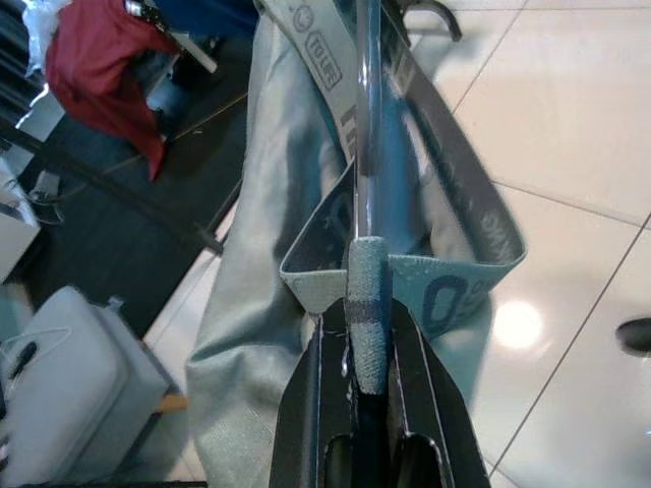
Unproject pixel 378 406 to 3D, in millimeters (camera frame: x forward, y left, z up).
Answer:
(74, -9, -30)

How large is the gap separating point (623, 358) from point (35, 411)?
1.158m

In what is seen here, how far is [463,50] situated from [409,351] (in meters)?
1.230

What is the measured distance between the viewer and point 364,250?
0.281 ft

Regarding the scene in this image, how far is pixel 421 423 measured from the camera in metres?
0.065

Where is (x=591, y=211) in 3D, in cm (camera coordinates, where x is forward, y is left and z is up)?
(78.5, -50.1, 5.8)

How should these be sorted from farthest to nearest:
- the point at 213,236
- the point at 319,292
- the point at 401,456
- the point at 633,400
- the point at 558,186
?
the point at 213,236
the point at 558,186
the point at 633,400
the point at 319,292
the point at 401,456

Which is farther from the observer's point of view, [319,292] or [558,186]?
[558,186]

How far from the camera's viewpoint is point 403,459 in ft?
0.214

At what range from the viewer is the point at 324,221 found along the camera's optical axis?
0.142 meters

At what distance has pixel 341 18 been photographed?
0.169 m

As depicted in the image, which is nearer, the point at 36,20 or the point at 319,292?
the point at 319,292

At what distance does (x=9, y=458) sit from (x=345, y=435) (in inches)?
44.69

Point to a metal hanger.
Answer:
[368,121]

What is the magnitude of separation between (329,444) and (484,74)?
1.159 meters

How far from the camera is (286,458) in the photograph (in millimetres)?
62

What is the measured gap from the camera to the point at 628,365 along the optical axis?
2.135 ft

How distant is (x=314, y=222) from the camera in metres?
0.140
